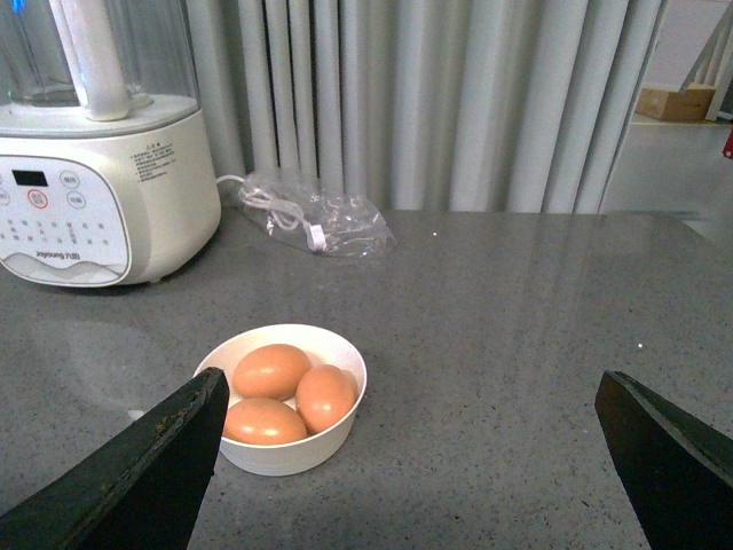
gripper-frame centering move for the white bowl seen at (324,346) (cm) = 4.2 left and 15.3 down
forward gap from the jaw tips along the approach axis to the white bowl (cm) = 20.6
